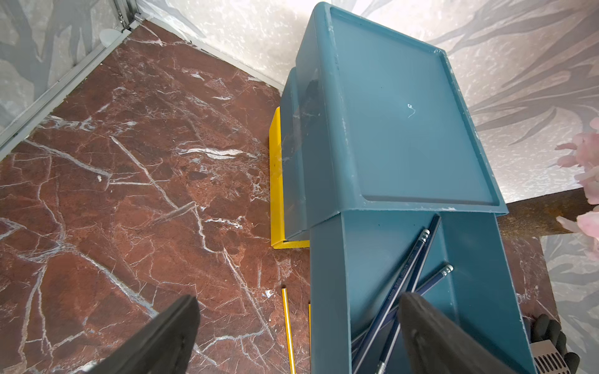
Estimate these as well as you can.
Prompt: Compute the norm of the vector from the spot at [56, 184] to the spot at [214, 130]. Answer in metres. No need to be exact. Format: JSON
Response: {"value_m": 0.21}

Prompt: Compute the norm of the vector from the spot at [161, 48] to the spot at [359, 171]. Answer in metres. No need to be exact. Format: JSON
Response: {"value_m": 0.44}

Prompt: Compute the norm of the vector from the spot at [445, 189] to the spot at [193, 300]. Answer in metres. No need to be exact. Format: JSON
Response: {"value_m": 0.21}

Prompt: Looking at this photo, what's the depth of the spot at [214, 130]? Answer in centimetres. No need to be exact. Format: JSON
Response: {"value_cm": 37}

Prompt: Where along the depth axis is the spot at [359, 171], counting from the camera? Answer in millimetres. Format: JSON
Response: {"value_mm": 160}

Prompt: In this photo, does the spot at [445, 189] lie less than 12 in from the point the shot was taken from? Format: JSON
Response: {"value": true}

